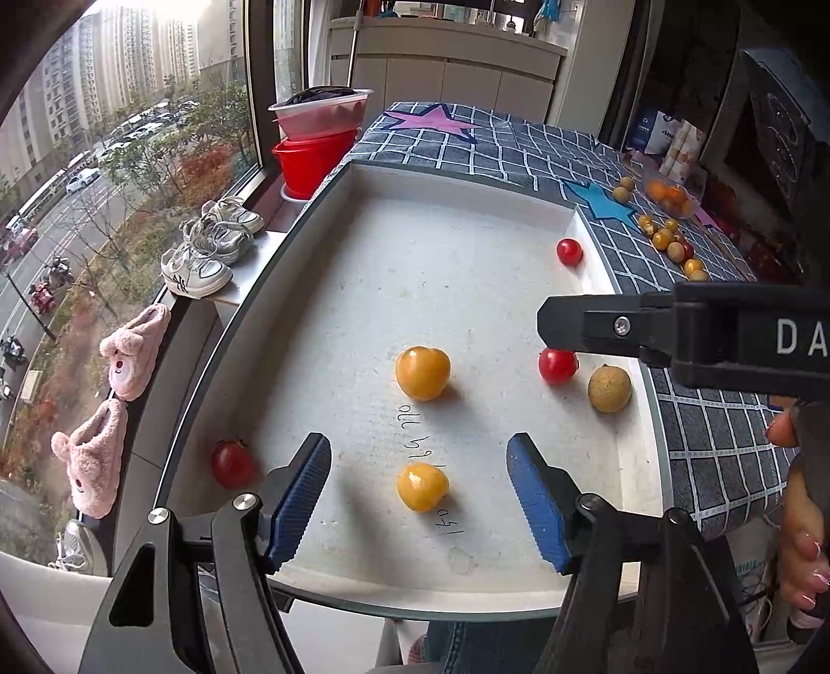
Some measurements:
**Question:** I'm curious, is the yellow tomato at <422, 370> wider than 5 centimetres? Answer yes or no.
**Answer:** No

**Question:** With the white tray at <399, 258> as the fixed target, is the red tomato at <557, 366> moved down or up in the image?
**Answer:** Up

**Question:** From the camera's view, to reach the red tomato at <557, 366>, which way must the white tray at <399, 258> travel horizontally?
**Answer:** Right

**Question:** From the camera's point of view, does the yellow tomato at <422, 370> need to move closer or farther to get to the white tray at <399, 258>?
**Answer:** Farther

